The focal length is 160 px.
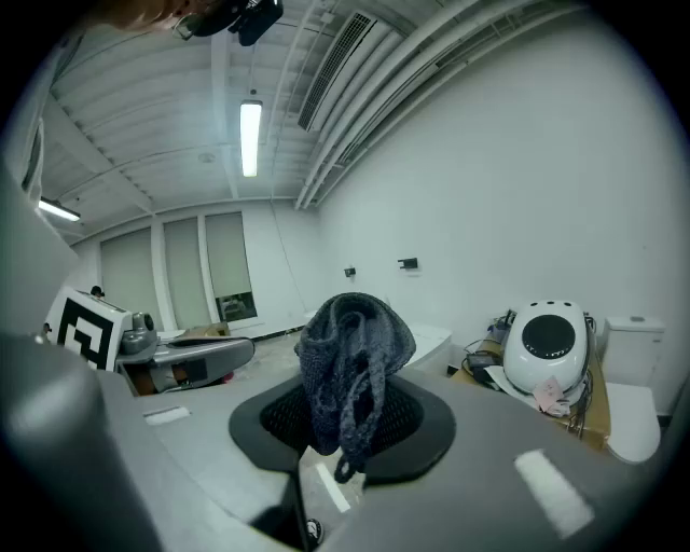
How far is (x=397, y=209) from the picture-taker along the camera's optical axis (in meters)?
1.594

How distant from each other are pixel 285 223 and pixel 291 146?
1.590m

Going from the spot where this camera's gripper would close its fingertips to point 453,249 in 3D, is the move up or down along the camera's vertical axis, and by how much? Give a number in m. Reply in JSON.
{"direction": "up", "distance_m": 0.312}

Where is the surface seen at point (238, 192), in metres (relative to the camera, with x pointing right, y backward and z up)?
(-2.011, -2.508, 1.675)

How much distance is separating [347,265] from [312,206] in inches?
68.87

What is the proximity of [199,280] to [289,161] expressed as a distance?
2710mm

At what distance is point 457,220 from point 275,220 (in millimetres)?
3167

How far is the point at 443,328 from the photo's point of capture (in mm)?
1368

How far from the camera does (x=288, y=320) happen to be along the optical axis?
3.146m

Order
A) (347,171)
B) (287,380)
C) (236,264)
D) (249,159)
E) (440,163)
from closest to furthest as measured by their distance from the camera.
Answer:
(287,380), (440,163), (249,159), (347,171), (236,264)

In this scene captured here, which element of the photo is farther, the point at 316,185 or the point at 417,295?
the point at 316,185

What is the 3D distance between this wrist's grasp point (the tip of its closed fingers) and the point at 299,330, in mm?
3418

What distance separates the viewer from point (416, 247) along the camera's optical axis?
1.492 meters

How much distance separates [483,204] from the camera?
872 millimetres

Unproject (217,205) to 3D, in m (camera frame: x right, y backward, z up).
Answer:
(-2.564, -2.571, 1.520)

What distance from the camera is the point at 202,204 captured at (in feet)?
7.559

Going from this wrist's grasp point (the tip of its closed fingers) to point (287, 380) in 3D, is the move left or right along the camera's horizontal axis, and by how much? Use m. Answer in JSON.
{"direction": "left", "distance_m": 0.023}

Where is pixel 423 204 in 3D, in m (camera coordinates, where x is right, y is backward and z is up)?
(0.699, -1.311, 0.700)

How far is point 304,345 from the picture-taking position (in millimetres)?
79

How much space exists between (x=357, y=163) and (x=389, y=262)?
1456 millimetres

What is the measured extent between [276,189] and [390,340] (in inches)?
141.49

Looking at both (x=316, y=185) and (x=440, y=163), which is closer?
(x=440, y=163)

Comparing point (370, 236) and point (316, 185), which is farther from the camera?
point (316, 185)

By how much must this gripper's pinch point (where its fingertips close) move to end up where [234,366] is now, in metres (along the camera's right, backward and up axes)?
(-0.100, -0.022, -0.028)

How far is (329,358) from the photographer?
0.078m

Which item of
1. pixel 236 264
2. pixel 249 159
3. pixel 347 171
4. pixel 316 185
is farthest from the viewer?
pixel 236 264

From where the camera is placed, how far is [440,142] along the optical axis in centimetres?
98.2
